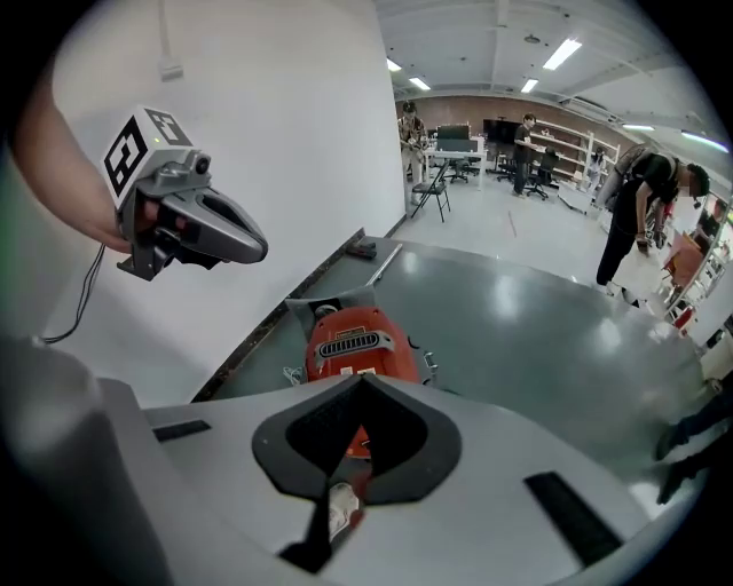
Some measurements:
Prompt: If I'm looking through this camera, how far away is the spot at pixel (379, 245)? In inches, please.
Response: Approximately 54.1 in

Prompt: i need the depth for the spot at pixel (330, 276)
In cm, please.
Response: Approximately 120.2 cm

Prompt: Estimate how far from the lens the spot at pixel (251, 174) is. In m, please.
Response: Approximately 0.628 m

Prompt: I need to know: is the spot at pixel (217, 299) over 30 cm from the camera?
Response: Yep

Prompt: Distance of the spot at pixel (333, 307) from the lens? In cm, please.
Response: Approximately 46.2 cm

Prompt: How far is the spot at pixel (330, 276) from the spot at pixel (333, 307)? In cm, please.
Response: Approximately 77.1 cm

